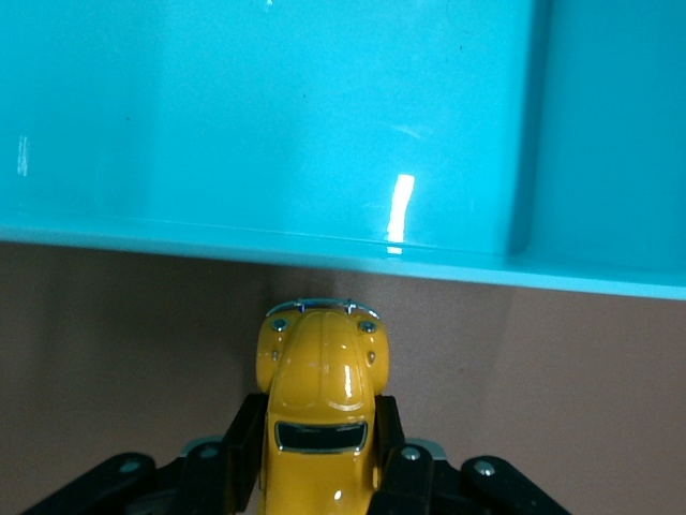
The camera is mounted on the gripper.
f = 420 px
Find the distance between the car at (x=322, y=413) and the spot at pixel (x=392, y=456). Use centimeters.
2.6 cm
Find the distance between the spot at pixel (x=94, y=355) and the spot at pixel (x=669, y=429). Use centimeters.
31.5 cm
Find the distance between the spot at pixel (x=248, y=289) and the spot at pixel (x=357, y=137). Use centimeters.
9.2 cm
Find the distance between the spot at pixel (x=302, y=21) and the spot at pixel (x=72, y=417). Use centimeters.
22.3 cm
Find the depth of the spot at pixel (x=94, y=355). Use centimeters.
20.0 cm
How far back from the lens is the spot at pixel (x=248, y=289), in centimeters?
20.5 cm
